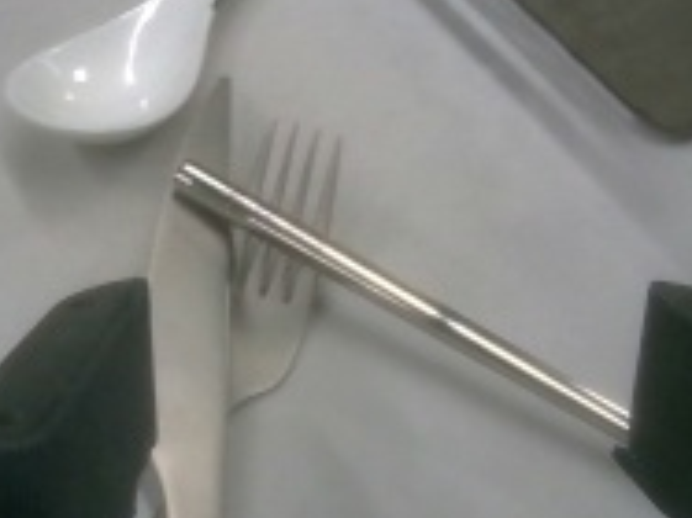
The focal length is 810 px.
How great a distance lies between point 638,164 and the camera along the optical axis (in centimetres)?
22.0

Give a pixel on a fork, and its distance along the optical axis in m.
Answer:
(279, 268), 0.195 m

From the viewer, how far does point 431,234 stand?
0.668 feet

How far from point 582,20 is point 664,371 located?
0.160 meters

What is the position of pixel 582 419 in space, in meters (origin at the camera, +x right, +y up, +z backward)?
(0.052, -0.036, -0.178)

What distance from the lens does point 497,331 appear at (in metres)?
0.189

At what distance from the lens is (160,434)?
0.523 feet

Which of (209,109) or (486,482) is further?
(209,109)

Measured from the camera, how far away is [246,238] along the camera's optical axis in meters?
0.197

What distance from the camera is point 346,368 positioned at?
0.596ft

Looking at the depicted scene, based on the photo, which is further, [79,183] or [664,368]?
[79,183]

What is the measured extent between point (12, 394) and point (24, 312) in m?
0.122

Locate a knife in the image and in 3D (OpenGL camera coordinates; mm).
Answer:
(190, 371), at (-33, -24, -168)

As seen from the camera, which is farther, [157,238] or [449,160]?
[449,160]

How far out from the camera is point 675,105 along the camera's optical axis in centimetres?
21.4

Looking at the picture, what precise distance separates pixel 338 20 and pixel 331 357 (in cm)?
11.3

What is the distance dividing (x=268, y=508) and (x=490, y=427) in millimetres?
51

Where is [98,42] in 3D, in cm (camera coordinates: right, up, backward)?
(-6.9, 6.0, -22.1)

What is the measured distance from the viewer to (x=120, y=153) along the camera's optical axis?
212 millimetres
